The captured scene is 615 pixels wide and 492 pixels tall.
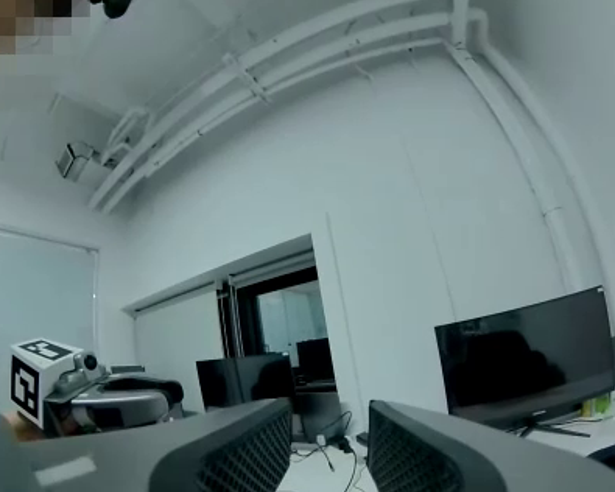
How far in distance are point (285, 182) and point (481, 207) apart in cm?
104.0

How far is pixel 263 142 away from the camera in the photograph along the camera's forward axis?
1600 mm

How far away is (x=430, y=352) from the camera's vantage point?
2.739 feet

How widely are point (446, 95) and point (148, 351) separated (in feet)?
9.73

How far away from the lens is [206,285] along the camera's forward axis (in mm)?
1664

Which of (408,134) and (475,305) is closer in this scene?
(475,305)

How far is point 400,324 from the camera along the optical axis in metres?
0.92

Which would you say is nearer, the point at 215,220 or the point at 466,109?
the point at 466,109

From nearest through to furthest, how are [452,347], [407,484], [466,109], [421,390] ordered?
[407,484], [452,347], [421,390], [466,109]

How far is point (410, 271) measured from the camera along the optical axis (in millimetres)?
972

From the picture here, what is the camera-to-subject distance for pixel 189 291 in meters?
1.74

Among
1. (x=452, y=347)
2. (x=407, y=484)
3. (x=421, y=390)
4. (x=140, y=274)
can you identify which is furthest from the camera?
(x=140, y=274)

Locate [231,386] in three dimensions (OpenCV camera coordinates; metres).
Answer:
(-0.368, 0.636, 0.946)

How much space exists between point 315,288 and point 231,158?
1.14 meters

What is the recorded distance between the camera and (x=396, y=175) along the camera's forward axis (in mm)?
1126

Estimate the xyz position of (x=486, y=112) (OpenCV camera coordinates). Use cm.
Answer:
(91.6, -75.4, 100.9)

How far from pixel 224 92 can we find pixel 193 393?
2.21m

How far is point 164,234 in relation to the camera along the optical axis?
1867mm

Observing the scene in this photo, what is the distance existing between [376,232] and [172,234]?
1.58 m

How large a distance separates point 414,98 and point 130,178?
2.22m

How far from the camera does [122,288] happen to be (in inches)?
81.04

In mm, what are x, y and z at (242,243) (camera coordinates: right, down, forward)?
(-395, -20, 1423)
